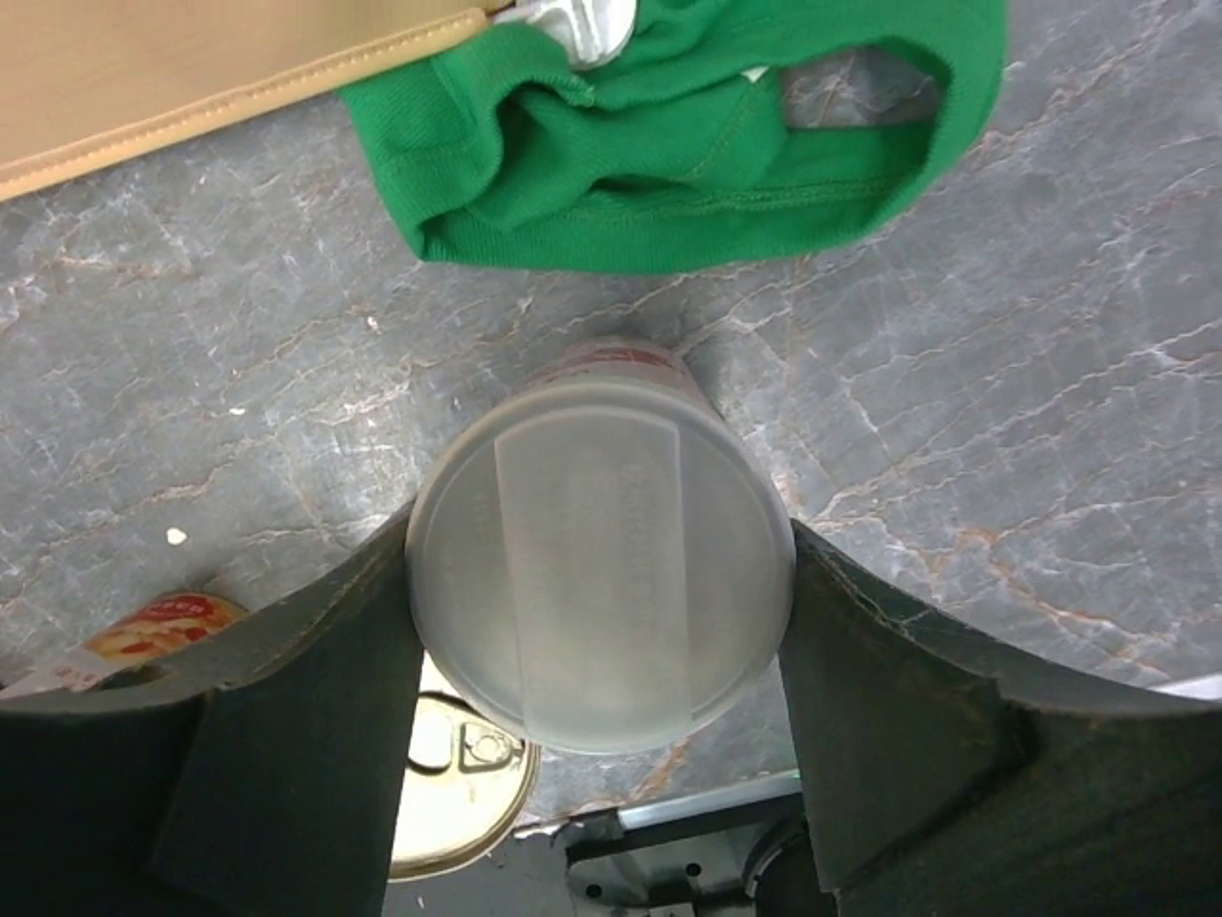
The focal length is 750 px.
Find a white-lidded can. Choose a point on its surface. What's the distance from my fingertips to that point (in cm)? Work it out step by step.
Where the fingertips would meet: pixel (601, 545), depth ~ 14.9 cm
White-lidded can: pixel (600, 539), depth ~ 12.6 cm
Forward = object depth - fingertip depth = 12.6 - 14.9 = -2.3 cm
Right of the fingertips ~ 0.0 cm
Down from the fingertips ~ -0.4 cm
Distance = sqrt(forward**2 + right**2 + down**2) = sqrt((-2.3)**2 + 0.0**2 + (-0.4)**2) = 2.3 cm
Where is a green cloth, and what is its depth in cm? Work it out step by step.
Location: (646, 163)
Edges: (359, 136), (976, 136)
Apparent size = 976 - 359 = 617 px
True size ~ 18.4 cm
Depth = focal length * true size / apparent size = 750 * 18.4 / 617 = 22.4 cm
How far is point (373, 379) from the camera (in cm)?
26.2
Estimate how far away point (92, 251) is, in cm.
25.5
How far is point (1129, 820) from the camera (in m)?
0.053
